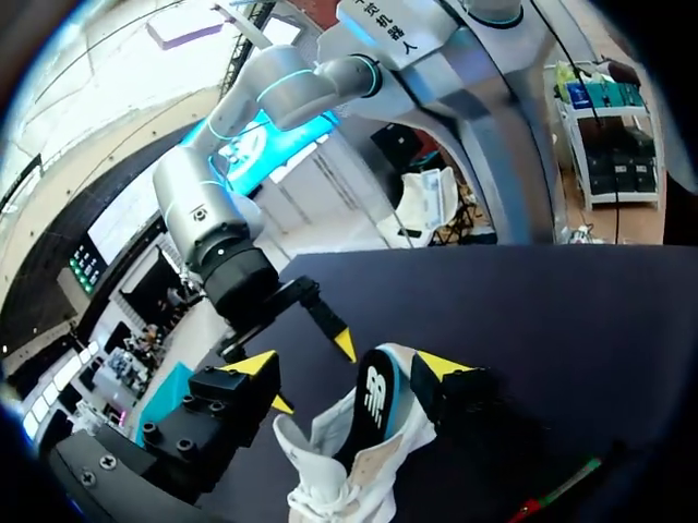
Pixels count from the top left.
Q: Which is farther out, pixel <515, 330> or pixel <148, 257>?
A: pixel <148, 257>
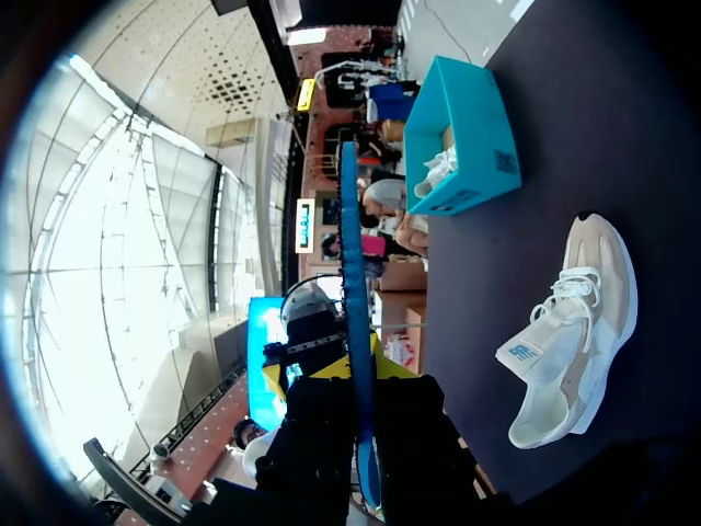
Q: Which is farther out, pixel <218, 214> or pixel <213, 439>?
A: pixel <218, 214>
